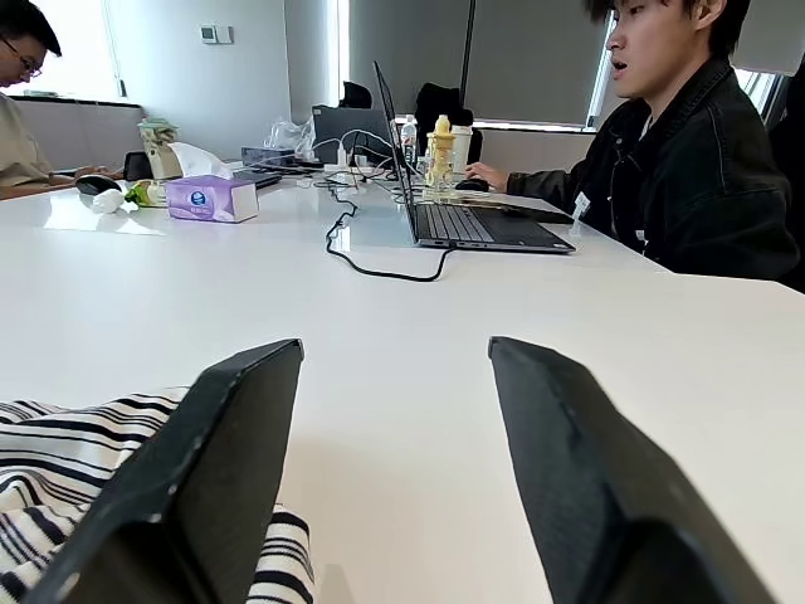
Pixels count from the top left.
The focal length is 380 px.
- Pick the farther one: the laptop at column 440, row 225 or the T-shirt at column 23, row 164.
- The more distant is the T-shirt.
